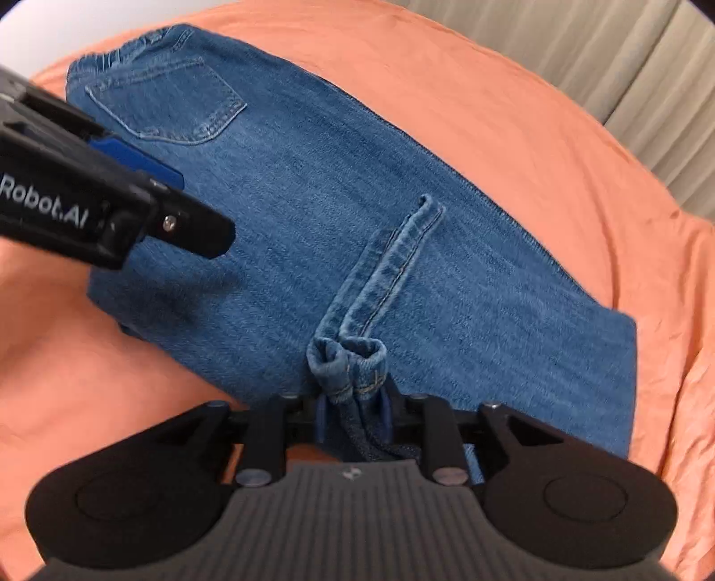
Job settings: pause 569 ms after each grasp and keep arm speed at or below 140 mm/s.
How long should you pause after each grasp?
I should pause for 569 ms after each grasp.

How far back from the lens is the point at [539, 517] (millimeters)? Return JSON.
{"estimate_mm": 42}

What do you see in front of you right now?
I see a folded blue denim garment lying on orange fabric, with my black gripper at its stitched edge, another black robot arm at the left and pale pleated fabric in the background.

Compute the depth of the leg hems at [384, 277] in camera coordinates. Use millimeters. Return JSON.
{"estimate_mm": 189}

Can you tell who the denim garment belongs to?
No, I can't tell who owns it from this photo.

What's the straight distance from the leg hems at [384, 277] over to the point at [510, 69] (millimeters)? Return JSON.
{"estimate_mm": 689}

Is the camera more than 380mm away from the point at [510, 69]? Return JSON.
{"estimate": true}

